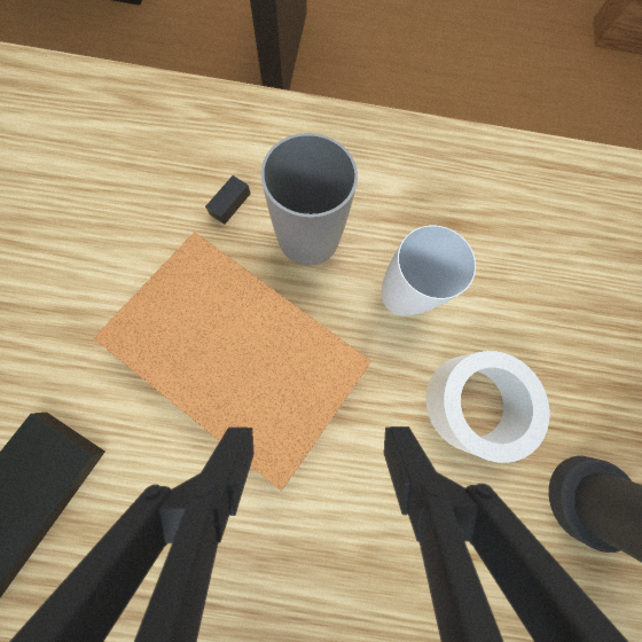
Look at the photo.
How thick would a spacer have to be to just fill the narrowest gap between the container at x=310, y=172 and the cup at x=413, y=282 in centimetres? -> 6.1 cm
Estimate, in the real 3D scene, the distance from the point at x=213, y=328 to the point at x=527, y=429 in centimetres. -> 33.8 cm
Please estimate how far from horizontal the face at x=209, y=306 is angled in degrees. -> 0 degrees
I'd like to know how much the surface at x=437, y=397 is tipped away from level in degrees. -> 90 degrees
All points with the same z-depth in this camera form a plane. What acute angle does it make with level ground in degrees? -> 13 degrees
